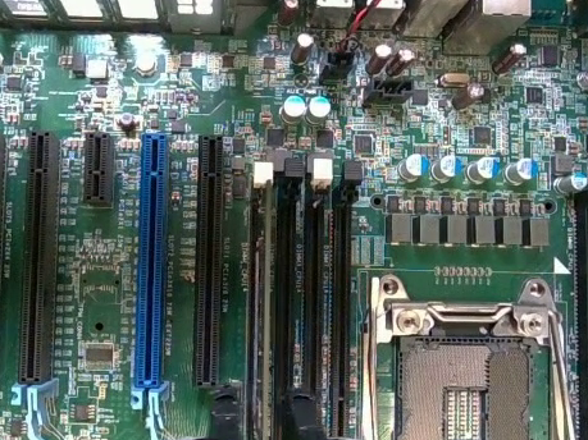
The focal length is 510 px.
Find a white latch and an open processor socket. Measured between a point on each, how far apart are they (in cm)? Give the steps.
White latch: pixel (263, 173), depth ≈ 17.1 cm
Open processor socket: pixel (468, 390), depth ≈ 18.4 cm
Difference across the image ≈ 10.9 cm
Depth difference = 18.4 - 17.1 = 1.3 cm
Total distance = sqrt(difference across the image^2 + depth difference^2) = sqrt(10.9^2 + 1.3^2) = 11.0 cm
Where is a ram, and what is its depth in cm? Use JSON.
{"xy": [256, 339], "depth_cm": 18.4}
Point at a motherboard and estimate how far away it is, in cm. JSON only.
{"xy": [108, 339], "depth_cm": 18.5}
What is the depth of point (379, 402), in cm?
18.4
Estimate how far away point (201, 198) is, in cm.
18.2
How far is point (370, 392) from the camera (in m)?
0.183
